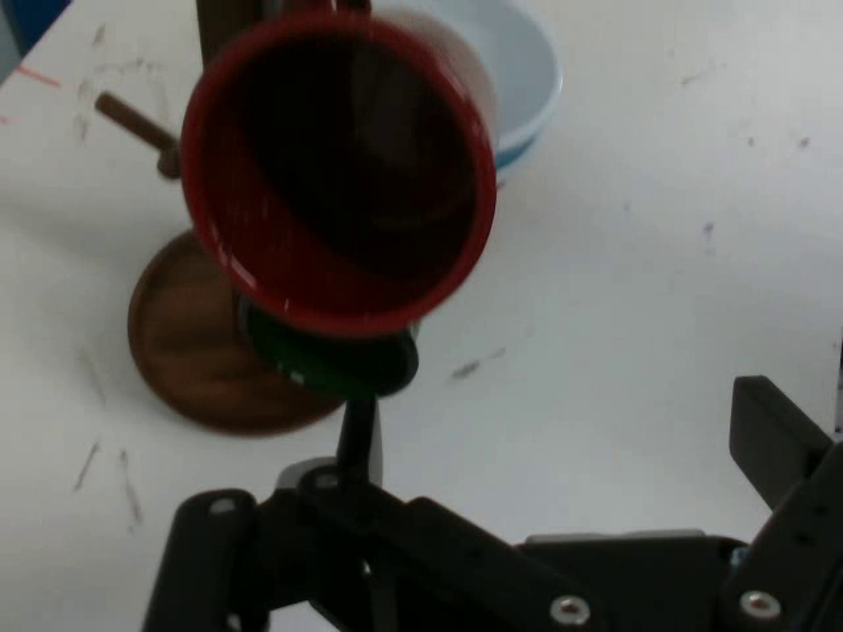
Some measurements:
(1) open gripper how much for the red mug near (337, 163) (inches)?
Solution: A grasp on the red mug near (337, 163) requires a jaw opening of about 3.8 in.
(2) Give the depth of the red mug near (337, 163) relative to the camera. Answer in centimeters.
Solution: The red mug near (337, 163) appears at a camera distance of 31.9 cm.
